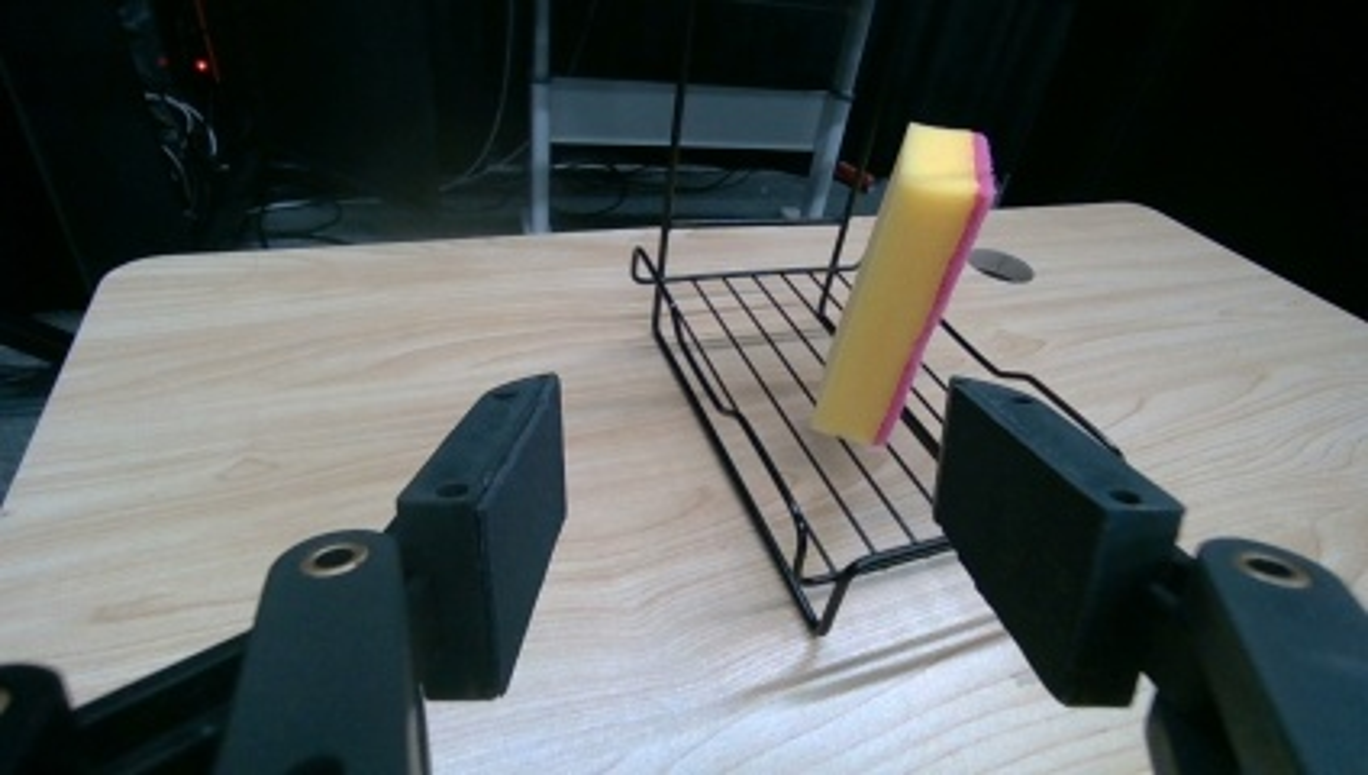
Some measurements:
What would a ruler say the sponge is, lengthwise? 4.8 inches
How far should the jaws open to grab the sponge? 1.2 inches
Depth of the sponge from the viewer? 9.4 inches
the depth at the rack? 14.7 inches
